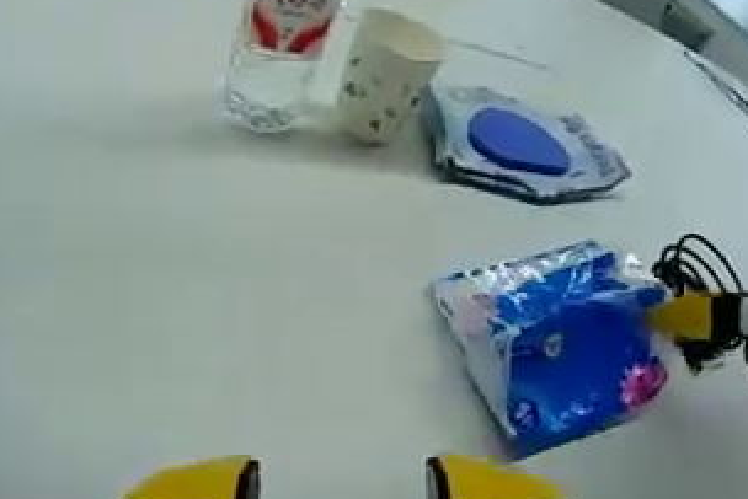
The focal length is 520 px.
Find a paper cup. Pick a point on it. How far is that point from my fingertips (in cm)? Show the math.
Where the fingertips would meet: at (334, 434), depth ~ 12.4 cm
Paper cup: at (397, 52), depth ~ 30.7 cm
Forward = object depth - fingertip depth = 30.7 - 12.4 = 18.3 cm
Right of the fingertips ~ 3.5 cm
Down from the fingertips ~ -16.3 cm
Distance = sqrt(forward**2 + right**2 + down**2) = sqrt(18.3**2 + 3.5**2 + (-16.3)**2) = 24.8 cm
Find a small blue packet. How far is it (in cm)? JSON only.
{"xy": [552, 325], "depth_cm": 25.9}
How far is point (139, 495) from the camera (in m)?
0.08
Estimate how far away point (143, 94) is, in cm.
33.2
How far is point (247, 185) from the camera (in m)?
0.30
